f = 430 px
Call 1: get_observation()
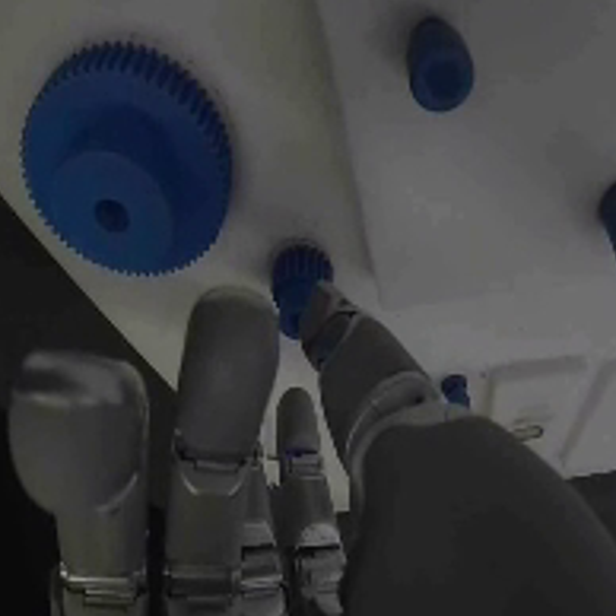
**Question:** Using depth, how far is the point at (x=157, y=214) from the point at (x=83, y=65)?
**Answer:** 3.8 cm or so.

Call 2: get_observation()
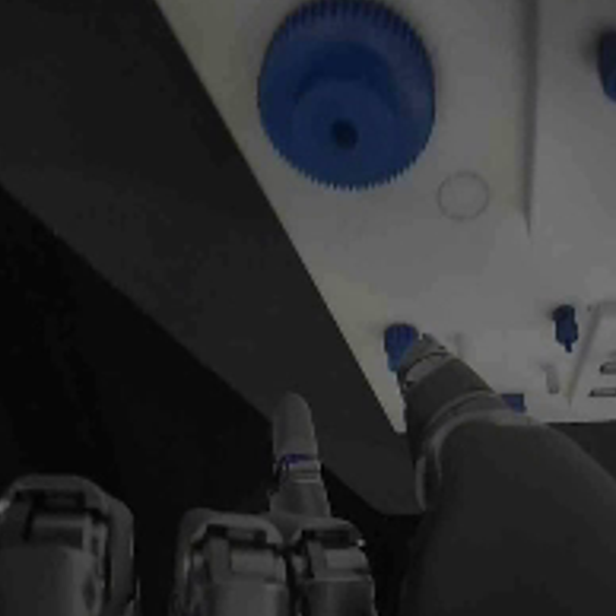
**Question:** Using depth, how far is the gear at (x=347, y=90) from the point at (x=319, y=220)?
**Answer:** Roughly 7.6 cm.

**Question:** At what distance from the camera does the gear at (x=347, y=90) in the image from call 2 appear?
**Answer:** Depth: 13.1 cm.

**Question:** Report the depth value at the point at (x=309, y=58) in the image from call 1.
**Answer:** 10.8 cm.

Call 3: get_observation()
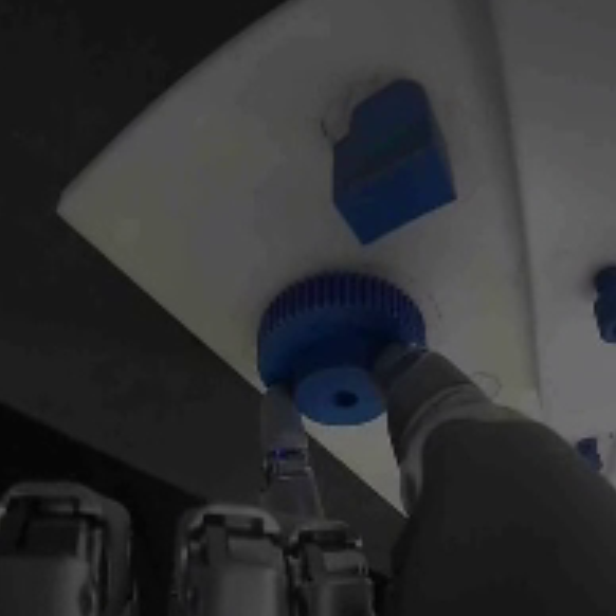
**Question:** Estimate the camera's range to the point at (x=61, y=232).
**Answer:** 13.1 cm, roughly.

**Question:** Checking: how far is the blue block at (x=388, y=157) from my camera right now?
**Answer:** The camera is 8.0 cm from the blue block at (x=388, y=157).

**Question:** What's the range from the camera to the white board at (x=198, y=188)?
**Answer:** About 11.4 cm from the camera.

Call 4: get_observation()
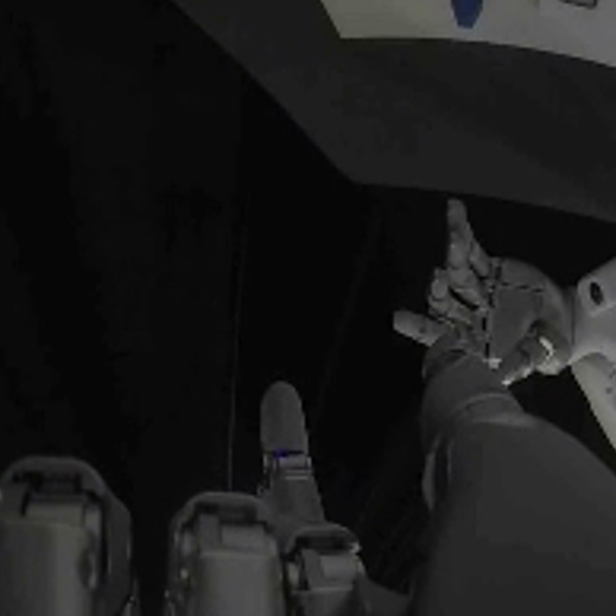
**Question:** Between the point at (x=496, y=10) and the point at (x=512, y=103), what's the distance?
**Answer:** I get 13.8 cm.

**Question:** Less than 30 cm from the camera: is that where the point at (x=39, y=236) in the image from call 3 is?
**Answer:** Yep.

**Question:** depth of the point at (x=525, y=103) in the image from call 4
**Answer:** About 39.2 cm from the camera.

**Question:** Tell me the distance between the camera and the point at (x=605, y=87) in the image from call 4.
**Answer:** Maybe 31.3 cm.

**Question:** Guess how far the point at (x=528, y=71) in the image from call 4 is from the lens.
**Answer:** It's about 34.1 cm away.

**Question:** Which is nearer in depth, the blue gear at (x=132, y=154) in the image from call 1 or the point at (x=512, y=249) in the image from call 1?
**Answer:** The nearer one is the blue gear at (x=132, y=154) in the image from call 1.

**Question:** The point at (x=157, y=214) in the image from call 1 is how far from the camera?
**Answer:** 11.5 cm, roughly.

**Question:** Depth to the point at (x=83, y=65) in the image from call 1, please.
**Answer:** Looks like 10.0 cm.

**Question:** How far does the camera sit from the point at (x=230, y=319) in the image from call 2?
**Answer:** That's 28.2 cm.

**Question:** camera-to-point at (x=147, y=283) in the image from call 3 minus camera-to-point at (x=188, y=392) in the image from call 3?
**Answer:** That's about -5.6 cm.

